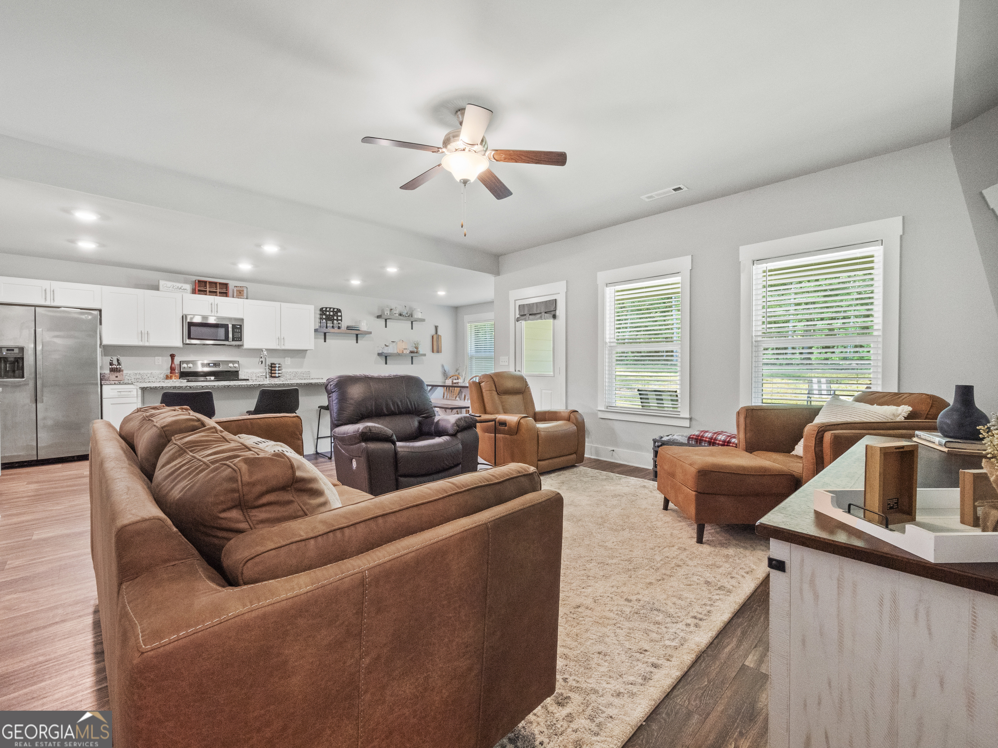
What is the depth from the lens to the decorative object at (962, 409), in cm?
156.0
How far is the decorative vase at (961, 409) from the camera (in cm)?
156.0
